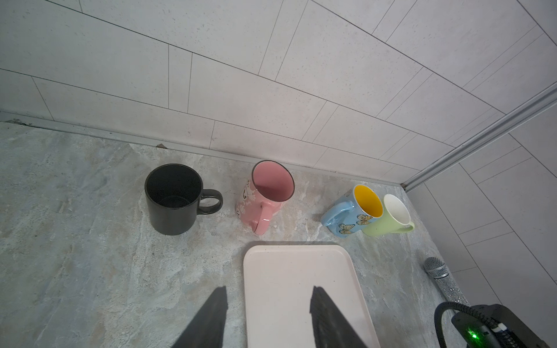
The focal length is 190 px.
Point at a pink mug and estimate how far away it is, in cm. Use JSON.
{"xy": [269, 187], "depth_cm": 41.4}
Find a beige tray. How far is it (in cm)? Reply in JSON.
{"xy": [283, 270], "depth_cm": 39.0}
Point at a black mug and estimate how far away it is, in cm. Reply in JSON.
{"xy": [175, 192], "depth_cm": 36.5}
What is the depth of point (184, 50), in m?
0.338
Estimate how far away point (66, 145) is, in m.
0.350
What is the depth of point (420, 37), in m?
0.369
